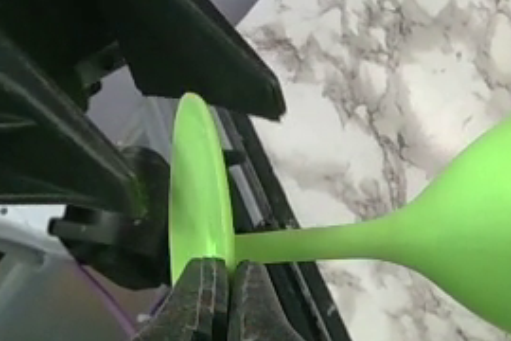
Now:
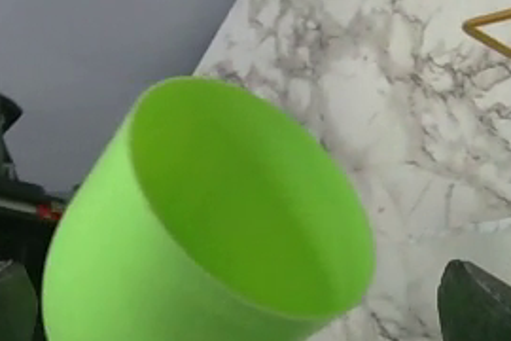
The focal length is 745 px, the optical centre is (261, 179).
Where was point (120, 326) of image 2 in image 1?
out of view
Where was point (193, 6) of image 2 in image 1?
out of view
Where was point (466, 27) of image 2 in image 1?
out of view
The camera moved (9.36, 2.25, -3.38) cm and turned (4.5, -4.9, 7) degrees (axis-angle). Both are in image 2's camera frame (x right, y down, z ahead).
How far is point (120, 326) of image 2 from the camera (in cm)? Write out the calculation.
Same point in image 1: out of view, so can't triangulate
Depth: about 19.2 cm
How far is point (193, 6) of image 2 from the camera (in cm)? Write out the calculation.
Same point in image 1: out of view, so can't triangulate
Depth: about 79.7 cm
